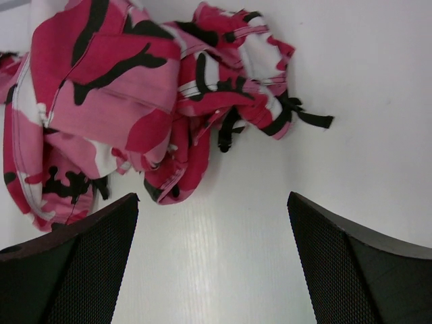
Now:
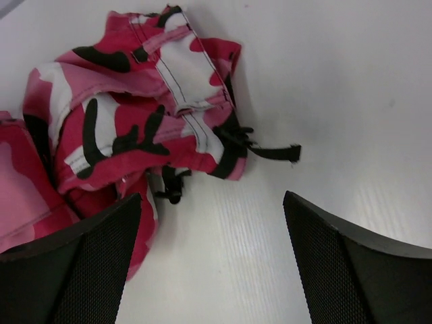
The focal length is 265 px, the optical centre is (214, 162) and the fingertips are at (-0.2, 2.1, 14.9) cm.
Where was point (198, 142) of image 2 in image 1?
[268, 100]
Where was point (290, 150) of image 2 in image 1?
[327, 118]
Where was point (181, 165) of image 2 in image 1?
[249, 115]
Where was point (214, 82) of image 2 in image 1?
[279, 67]
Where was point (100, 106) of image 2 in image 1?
[207, 58]
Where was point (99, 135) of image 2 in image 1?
[207, 76]
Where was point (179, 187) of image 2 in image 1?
[230, 140]
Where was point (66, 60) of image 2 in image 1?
[175, 26]
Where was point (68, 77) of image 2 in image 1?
[182, 35]
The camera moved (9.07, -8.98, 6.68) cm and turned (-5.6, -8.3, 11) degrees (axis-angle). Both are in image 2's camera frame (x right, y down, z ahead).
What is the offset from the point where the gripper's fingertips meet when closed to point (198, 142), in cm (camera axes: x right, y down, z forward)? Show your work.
In image 1: (268, 100)
Lens distortion: small
With the camera's turn undone = (268, 100) rotated by (5.6, 8.3, -11) degrees = (295, 55)
Shift in x = 295 - 198 = 97 px
Pixels from centre = 295 - 214 = 81 px
Depth = (focal length × move right - pixels from centre × move ahead) / shift = (265 × 9.07 - 81 × 6.68) / 97 = (2403.55 - 541.08) / 97 = 1862.47 / 97 = 19.2 cm
Right of the camera = (x - centre x) × depth / focal length = (198 - 214) × 19.2 / 265 = -1.2 cm
Down from the camera = (y - centre y) × depth / focal length = (142 - 162) × 19.2 / 265 = -1.4 cm
From the fingertips = (right, down, depth) - fingertips = (-1.2, -1.4, 19.2) - (-0.2, 2.1, 14.9) = (-1.0, -3.5, 4.3) cm
If I closed now, would that point be between the fingertips? no
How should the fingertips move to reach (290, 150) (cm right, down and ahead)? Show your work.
In image 1: (327, 118)
Lens distortion: small
With the camera's turn undone = (327, 118) rotated by (5.6, 8.3, -11) degrees = (365, 59)
Shift in y = 59 - 150 = -91 px
Pixels from centre = 59 - 162 = -103 px
Depth = (focal length × move down - pixels from centre × move ahead) / shift = (265 × (-8.98) - (-103) × 6.68) / (-91) = (-2379.7 - (-688.04)) / (-91) = -1691.66 / (-91) = 18.6 cm
Right of the camera = (x - centre x) × depth / focal length = (290 - 214) × 18.6 / 265 = 5.3 cm
Down from the camera = (y - centre y) × depth / focal length = (150 - 162) × 18.6 / 265 = -0.8 cm
From the fingertips = (right, down, depth) - fingertips = (5.3, -0.8, 18.6) - (-0.2, 2.1, 14.9) = (5.5, -2.9, 3.7) cm
If I closed now, would that point be between the fingertips? no
